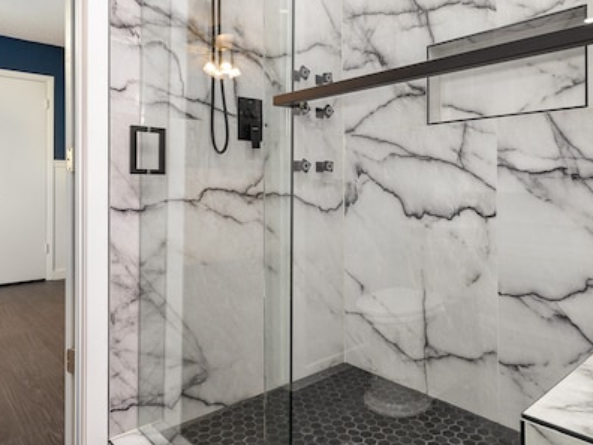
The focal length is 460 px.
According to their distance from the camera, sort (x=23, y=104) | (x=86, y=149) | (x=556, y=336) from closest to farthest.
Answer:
(x=556, y=336)
(x=86, y=149)
(x=23, y=104)

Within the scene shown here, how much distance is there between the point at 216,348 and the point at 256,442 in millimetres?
328

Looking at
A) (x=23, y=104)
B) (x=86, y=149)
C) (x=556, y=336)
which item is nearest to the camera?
(x=556, y=336)

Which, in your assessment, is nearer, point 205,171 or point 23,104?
point 205,171

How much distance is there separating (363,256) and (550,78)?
75cm

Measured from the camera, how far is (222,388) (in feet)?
5.07

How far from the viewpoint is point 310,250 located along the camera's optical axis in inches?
53.2

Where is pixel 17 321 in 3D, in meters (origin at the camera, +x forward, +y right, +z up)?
(3.36, -1.96, -0.69)

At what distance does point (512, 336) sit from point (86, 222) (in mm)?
1392

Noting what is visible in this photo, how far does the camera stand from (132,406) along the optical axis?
1.70m

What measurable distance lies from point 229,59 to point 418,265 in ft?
2.87

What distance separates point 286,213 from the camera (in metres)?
1.19

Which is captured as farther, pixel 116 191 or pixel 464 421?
pixel 116 191

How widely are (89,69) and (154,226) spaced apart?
22.6 inches

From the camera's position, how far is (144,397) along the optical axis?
5.60 ft

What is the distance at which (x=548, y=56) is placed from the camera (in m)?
1.21

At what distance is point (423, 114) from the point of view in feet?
4.52

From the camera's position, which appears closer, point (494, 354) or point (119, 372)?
point (494, 354)

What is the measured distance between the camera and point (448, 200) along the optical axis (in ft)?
4.43

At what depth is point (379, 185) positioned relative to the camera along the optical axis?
1430 millimetres

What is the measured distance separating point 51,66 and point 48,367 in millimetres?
3392

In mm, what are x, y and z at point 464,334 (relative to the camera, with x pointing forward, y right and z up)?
(1348, 499, -328)

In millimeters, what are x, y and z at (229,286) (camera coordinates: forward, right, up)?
(1484, -210, -202)
